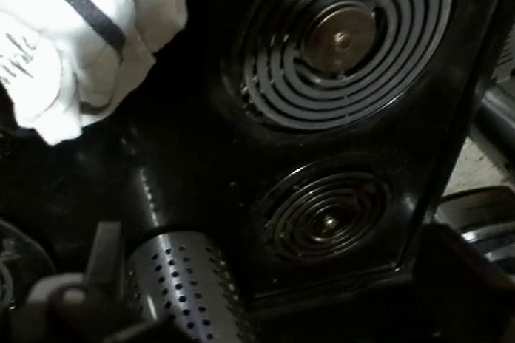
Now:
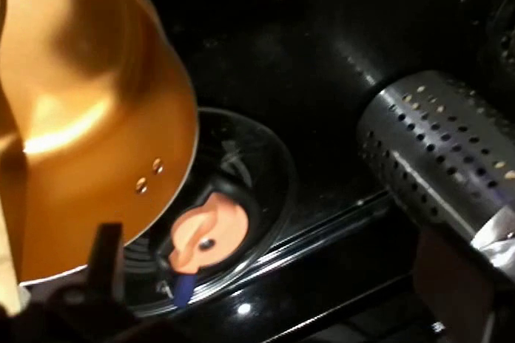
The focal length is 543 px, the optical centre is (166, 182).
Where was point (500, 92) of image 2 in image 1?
[257, 264]
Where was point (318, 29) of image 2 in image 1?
[101, 172]
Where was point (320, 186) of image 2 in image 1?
hidden
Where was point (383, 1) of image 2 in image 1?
[163, 166]
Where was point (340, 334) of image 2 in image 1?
out of view
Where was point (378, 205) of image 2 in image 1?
hidden
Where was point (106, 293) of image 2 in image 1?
on the gripper
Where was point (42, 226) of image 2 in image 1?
out of view
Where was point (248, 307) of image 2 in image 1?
out of view
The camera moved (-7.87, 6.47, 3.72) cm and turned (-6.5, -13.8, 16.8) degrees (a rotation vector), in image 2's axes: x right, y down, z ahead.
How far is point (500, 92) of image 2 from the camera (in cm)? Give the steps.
In image 1: (257, 264)
Lens distortion: small
Without the rotation = (257, 264) rotated by (6.5, 13.8, -16.8) degrees = (410, 155)
Shift in x = 410 − 500 = -90 px
Pixels from centre = 410 − 166 = 244 px
Depth = (focal length × move right − pixels from centre × move ahead) / shift = (543 × (-7.87) − 244 × 3.72) / (-90) = (-4273.41 − 907.68) / (-90) = -5181.09 / (-90) = 57.6 cm
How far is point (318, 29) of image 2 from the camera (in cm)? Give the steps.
In image 1: (101, 172)
Lens distortion: small
Without the rotation = (101, 172) rotated by (6.5, 13.8, -16.8) degrees = (221, 111)
Shift in x = 221 − 318 = -97 px
Pixels from centre = 221 − 166 = 55 px
Depth = (focal length × move right − pixels from centre × move ahead) / shift = (543 × (-7.87) − 55 × 3.72) / (-97) = (-4273.41 − 204.6) / (-97) = -4478.01 / (-97) = 46.2 cm
